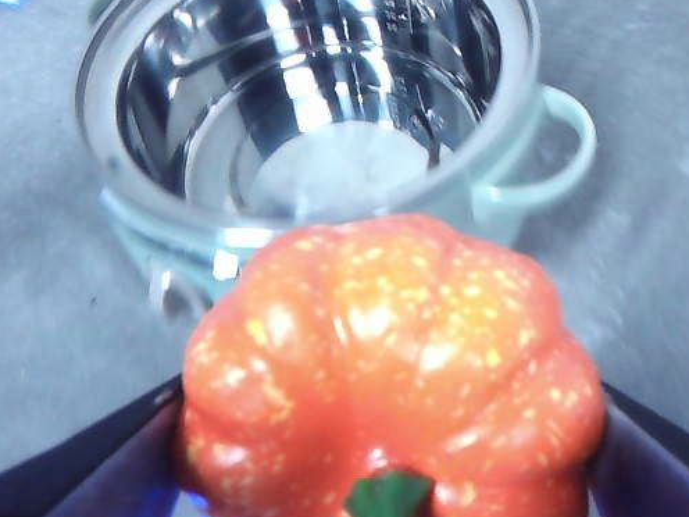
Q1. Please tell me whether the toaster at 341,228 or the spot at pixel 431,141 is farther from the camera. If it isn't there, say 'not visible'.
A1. not visible

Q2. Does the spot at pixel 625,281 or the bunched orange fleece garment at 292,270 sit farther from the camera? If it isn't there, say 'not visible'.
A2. not visible

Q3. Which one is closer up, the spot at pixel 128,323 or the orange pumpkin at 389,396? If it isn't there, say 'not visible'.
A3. orange pumpkin at 389,396

